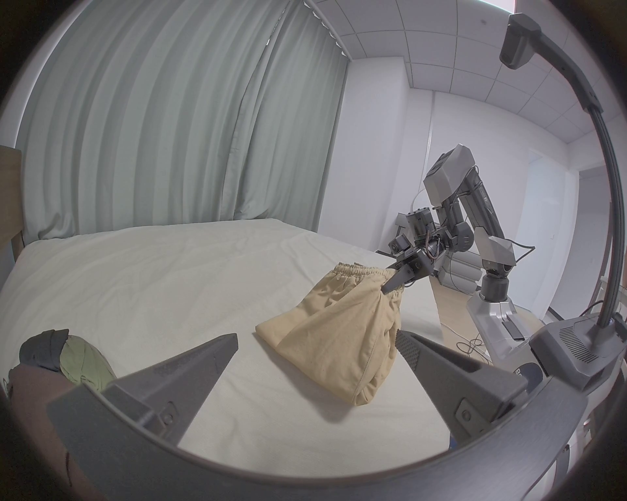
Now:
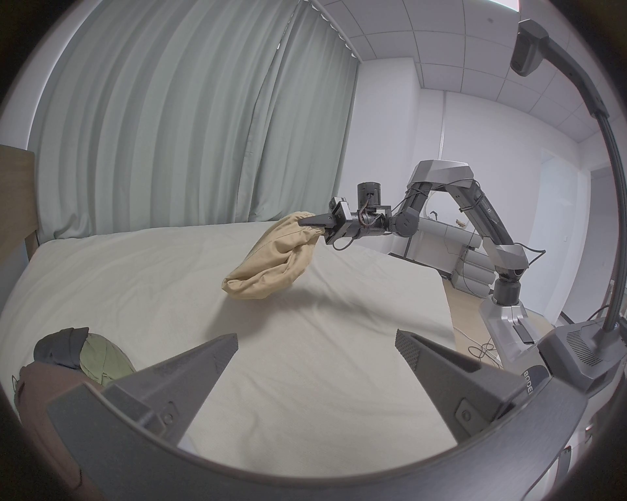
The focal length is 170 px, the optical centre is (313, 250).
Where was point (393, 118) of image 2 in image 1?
[382, 116]
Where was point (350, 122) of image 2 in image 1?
[338, 120]
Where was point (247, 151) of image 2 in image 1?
[233, 148]
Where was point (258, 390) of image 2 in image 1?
[239, 394]
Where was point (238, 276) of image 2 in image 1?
moved
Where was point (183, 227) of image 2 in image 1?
[166, 225]
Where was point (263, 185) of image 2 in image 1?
[249, 183]
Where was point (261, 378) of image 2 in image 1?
[242, 382]
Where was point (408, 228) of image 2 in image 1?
moved
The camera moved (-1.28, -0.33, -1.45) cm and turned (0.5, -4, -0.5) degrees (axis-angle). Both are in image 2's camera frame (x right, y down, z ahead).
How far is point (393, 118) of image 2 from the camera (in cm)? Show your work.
In image 1: (382, 116)
Lens distortion: too large to triangulate
Depth ≈ 163.3 cm
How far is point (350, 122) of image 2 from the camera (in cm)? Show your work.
In image 1: (338, 120)
Lens distortion: too large to triangulate
Depth ≈ 189.4 cm
